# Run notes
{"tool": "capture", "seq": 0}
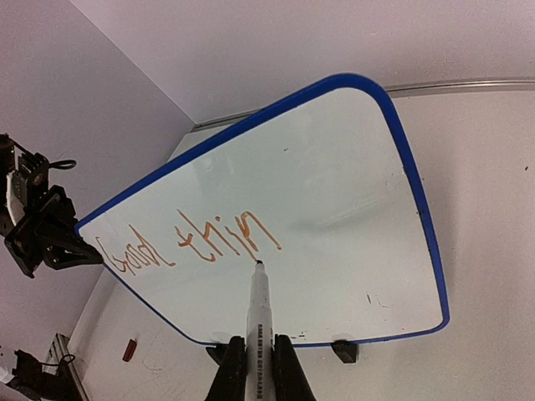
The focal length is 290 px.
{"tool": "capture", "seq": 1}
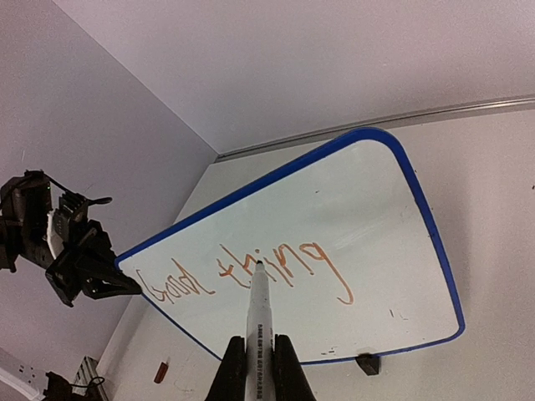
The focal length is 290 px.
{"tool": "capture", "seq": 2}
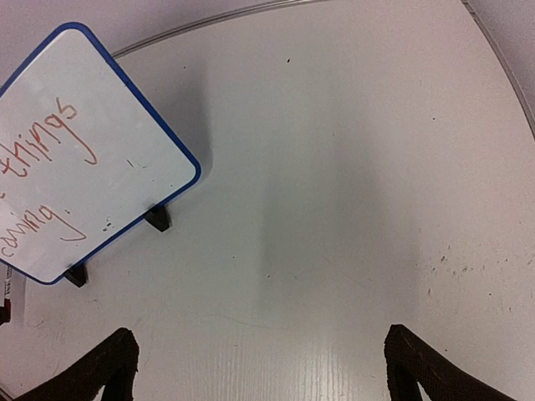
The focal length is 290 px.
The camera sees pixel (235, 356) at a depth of 25.8 cm.
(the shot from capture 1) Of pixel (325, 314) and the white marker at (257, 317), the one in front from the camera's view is the white marker at (257, 317).
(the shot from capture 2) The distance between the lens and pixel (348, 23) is 35.0 cm.
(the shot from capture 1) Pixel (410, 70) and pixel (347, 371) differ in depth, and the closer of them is pixel (347, 371).
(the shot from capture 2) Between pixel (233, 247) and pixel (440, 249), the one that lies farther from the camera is pixel (233, 247).
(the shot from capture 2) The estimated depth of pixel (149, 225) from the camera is 33.3 cm.
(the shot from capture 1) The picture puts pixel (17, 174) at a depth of 54.0 cm.
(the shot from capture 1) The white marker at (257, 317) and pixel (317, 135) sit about 56.6 cm from each other.
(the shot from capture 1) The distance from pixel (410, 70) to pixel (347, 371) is 45.3 cm.
